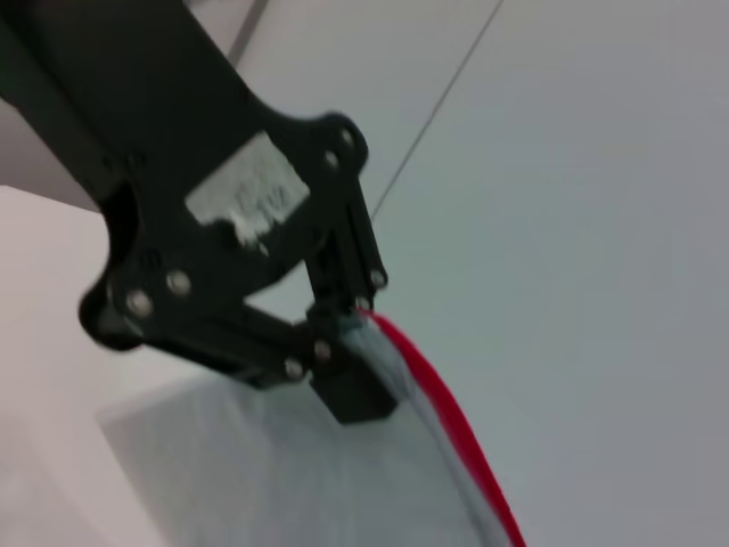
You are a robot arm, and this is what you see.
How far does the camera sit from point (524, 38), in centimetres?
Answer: approx. 49.2 cm
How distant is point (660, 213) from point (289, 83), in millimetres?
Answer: approx. 457 mm
